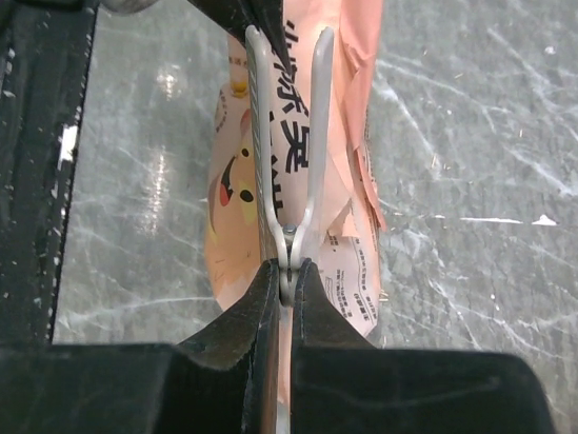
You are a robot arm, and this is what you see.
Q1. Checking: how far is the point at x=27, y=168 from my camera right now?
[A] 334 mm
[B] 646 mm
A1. A

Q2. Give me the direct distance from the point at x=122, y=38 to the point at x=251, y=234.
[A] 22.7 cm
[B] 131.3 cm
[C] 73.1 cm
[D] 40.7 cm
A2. A

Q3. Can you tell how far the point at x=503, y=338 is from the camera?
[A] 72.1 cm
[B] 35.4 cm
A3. B

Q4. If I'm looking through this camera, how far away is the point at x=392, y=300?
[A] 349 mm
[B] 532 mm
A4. A

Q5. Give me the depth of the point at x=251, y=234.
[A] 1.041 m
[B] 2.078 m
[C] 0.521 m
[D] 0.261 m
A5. D

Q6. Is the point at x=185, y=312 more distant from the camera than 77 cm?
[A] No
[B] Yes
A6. A

